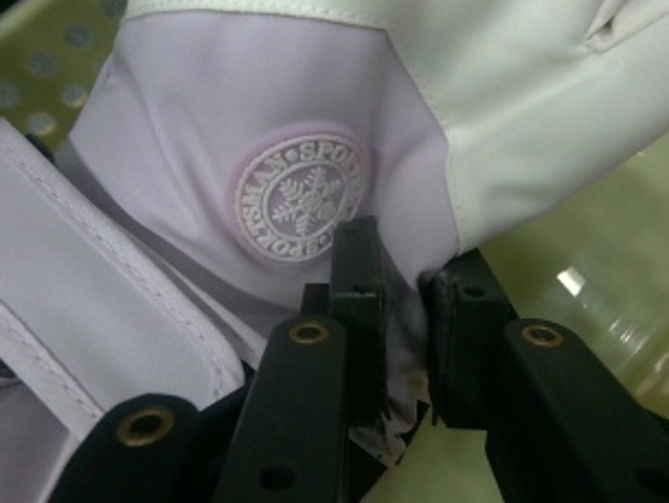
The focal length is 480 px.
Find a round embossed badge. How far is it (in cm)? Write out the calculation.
Pixel: (301, 189)
Endpoints: (257, 249), (338, 137)
Size in pixels = √((338 − 257)² + (249 − 137)²) = 138 px
Actual size ≈ 2.4 cm
Distance from the camera = focal length × actual size / size in pixels = 480 × 2.4 / 138 = 8.3 cm
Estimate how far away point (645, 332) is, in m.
0.16
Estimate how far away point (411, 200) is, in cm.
8.7
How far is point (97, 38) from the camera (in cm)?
16.2
